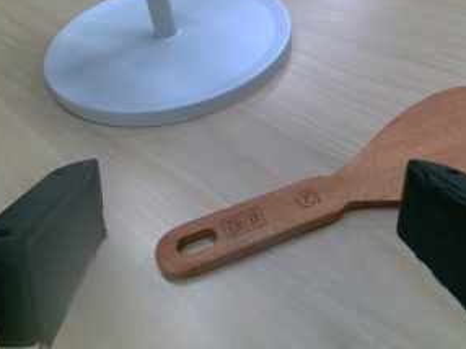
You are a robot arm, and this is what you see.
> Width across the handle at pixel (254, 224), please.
The breadth of the handle at pixel (254, 224) is about 2.3 centimetres.
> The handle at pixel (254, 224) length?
A ruler laid along the handle at pixel (254, 224) would read about 9.3 centimetres.
